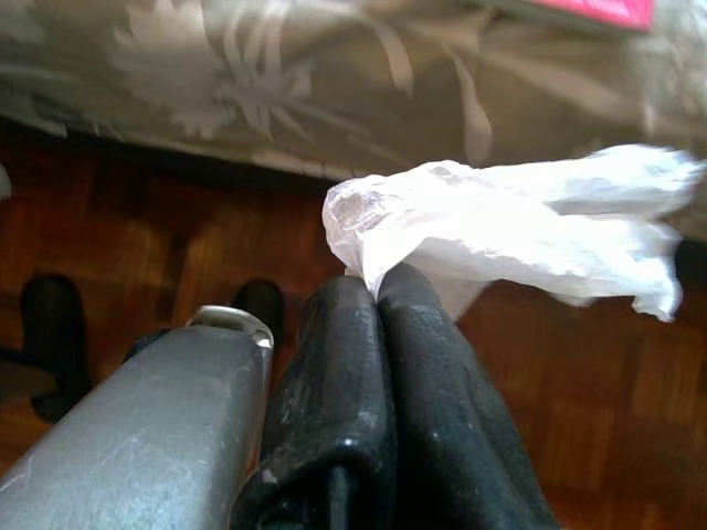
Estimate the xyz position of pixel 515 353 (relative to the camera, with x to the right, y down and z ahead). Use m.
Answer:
(0.254, 0.139, 0.684)

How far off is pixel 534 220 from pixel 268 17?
217 mm

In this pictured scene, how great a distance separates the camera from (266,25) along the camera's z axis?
262mm

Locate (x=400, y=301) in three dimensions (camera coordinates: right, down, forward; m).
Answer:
(0.008, 0.006, 0.072)

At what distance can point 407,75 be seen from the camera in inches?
11.46

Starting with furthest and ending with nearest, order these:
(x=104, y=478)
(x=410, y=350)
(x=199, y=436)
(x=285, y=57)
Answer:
1. (x=285, y=57)
2. (x=199, y=436)
3. (x=104, y=478)
4. (x=410, y=350)

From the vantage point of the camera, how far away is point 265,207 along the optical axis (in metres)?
0.657

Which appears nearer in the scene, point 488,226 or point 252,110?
point 488,226

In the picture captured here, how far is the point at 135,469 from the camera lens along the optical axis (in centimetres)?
12.8

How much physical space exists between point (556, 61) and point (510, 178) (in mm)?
200

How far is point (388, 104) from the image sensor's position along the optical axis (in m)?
0.323

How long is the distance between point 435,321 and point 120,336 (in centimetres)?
69.5

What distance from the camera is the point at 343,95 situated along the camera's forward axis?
0.322 metres

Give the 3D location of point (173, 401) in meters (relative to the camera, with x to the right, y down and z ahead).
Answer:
(-0.066, 0.051, 0.164)

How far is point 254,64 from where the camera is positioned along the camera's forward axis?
0.300 metres

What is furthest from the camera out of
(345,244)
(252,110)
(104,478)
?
(252,110)

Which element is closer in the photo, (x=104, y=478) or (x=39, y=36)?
(x=104, y=478)

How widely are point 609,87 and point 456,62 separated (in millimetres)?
101

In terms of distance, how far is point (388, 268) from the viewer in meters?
0.086

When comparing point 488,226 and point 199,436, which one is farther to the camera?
point 199,436

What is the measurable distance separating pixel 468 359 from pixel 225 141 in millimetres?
423

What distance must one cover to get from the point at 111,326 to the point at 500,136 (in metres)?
0.599

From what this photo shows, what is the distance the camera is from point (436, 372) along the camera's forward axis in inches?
2.29
